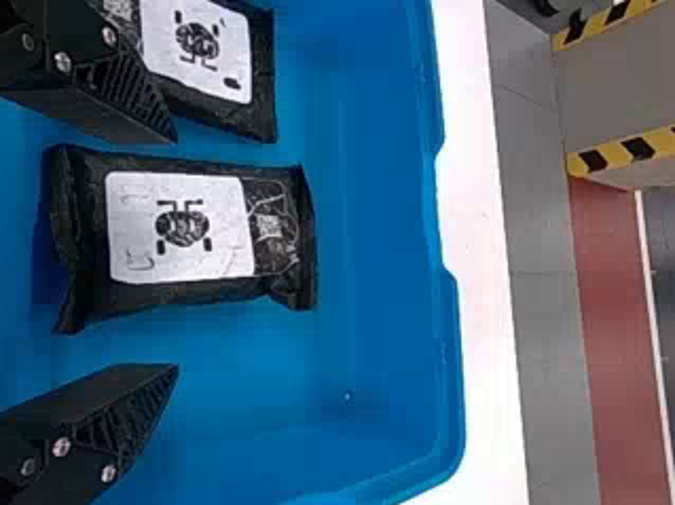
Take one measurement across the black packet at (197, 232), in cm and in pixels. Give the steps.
Real size ≈ 12.6 cm
Opposite edges: (55, 240), (313, 227)
Size in pixels = √((313 - 55)² + (240 - 227)²) = 258 px
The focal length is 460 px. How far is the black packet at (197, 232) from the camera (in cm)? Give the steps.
Depth = focal length × real size / size in pixels = 460 × 12.6 / 258 = 22.5 cm
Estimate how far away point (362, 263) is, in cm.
31.7
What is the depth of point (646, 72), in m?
1.90
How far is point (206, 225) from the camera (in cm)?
22.4
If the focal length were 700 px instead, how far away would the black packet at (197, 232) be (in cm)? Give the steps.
Depth = focal length × real size / size in pixels = 700 × 12.6 / 258 = 34.2 cm
